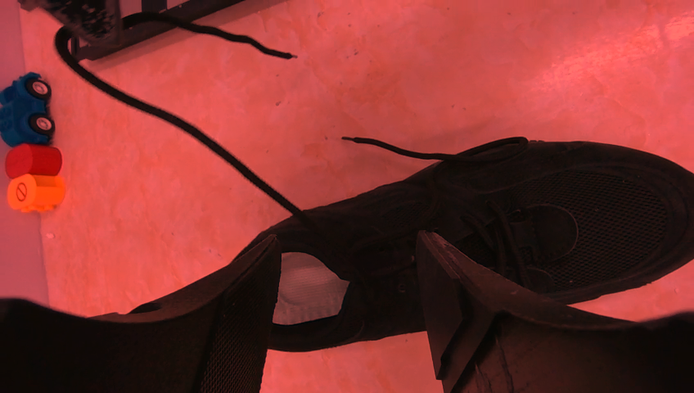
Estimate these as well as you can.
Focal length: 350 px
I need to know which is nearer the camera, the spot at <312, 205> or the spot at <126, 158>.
The spot at <312, 205>
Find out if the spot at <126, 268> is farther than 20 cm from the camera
Yes
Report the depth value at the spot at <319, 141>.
30.2 cm
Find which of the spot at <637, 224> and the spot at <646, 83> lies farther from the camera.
The spot at <646, 83>
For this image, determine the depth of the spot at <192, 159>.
36.1 cm
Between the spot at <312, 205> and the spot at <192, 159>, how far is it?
14.9 cm
